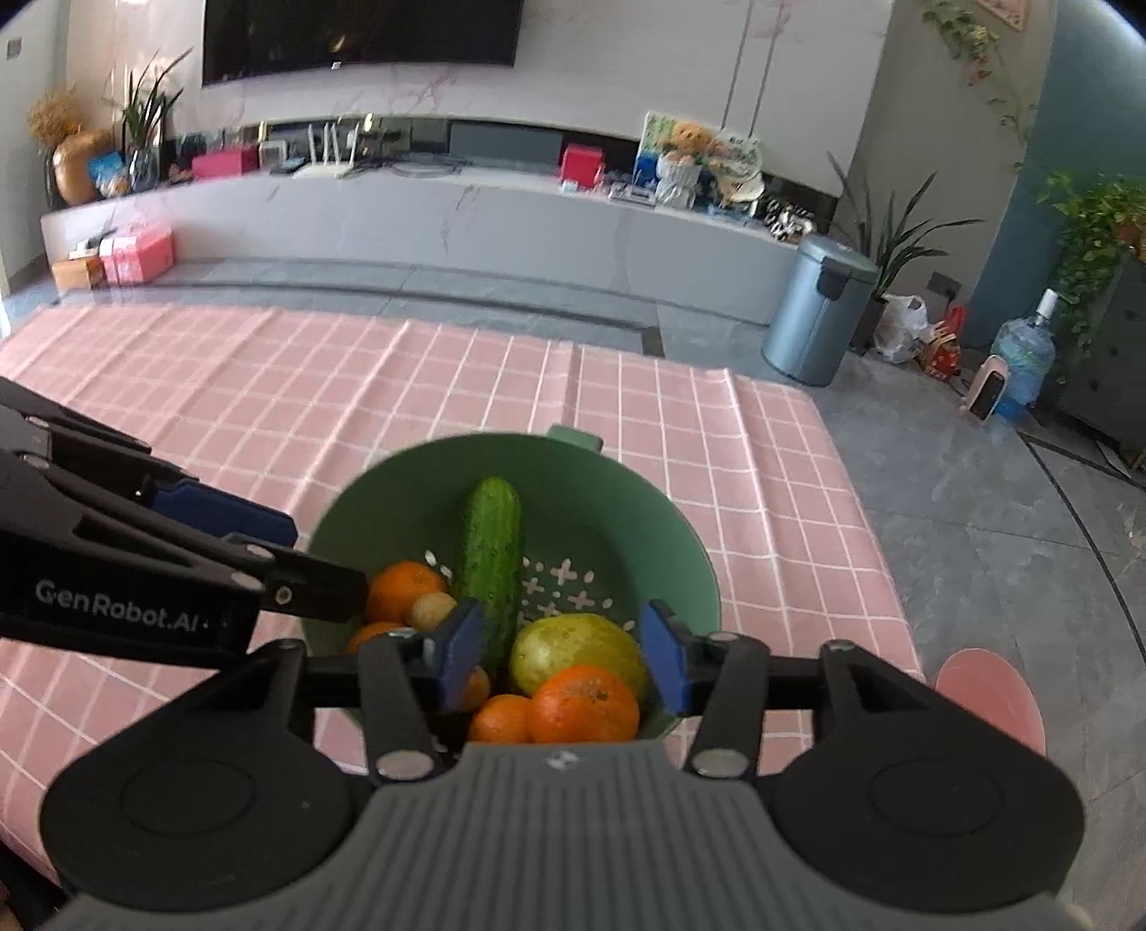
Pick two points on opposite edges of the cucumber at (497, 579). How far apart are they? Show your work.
Actual span: about 3.1 cm
Edges: (459, 574), (519, 582)
Span in the image = sqrt((519 - 459)^2 + (582 - 574)^2) = 61 px
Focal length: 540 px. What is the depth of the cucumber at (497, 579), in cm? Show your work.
Depth = focal length * actual span / span in the image = 540 * 3.1 / 61 = 27.4 cm
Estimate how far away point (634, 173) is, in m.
1.550
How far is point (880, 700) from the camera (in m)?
0.070
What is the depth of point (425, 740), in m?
0.062
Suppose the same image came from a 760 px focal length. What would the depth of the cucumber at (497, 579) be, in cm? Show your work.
Depth = focal length * actual span / span in the image = 760 * 3.1 / 61 = 38.6 cm
